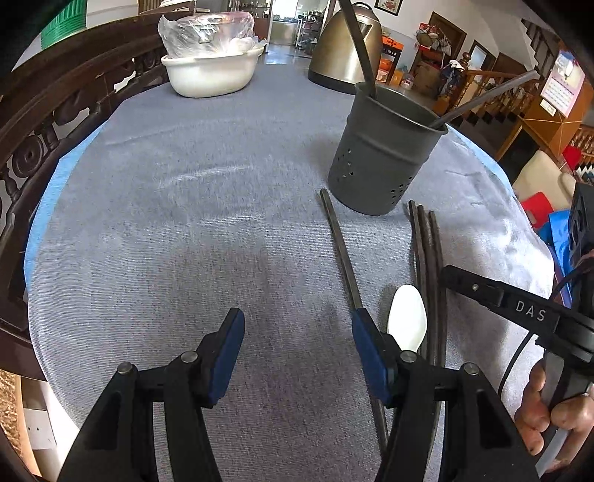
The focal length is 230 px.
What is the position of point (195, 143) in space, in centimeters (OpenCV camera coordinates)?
(-11.9, -13.0, 22.5)

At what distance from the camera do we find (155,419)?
94 mm

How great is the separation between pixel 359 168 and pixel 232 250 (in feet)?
0.405

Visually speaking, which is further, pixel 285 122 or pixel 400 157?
pixel 285 122

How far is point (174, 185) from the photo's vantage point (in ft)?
0.613

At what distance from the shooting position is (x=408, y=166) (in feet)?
0.521

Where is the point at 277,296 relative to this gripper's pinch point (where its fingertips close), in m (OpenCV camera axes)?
(-0.013, -0.006, 0.022)

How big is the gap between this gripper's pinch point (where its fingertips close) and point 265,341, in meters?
0.029

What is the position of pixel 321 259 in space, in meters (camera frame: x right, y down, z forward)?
(0.019, 0.004, 0.173)

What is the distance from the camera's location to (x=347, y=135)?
0.552 feet

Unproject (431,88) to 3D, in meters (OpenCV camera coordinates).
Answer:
(2.617, -3.204, 2.941)

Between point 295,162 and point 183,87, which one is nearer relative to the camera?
point 295,162

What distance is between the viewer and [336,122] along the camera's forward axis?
303 mm

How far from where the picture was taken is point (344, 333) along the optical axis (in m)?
0.147

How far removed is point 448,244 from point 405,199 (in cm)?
7.1

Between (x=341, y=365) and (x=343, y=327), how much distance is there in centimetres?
2.7

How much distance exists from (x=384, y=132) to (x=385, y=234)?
93 mm

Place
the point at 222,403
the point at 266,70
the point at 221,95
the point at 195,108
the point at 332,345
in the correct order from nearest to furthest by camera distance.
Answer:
the point at 222,403
the point at 332,345
the point at 195,108
the point at 221,95
the point at 266,70

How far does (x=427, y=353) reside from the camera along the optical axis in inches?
5.70

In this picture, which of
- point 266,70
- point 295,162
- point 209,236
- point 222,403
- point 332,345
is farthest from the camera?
point 266,70

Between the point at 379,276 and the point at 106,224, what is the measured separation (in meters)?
0.245

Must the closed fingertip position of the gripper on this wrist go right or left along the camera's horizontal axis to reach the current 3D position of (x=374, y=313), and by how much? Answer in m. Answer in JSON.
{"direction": "right", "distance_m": 0.058}

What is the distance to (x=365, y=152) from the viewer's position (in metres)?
0.166

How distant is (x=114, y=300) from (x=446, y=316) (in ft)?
0.871

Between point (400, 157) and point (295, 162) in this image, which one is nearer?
point (400, 157)

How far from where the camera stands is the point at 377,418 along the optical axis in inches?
4.61

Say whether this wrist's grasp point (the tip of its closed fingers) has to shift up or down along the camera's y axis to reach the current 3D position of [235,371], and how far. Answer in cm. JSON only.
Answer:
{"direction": "down", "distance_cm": 3.8}
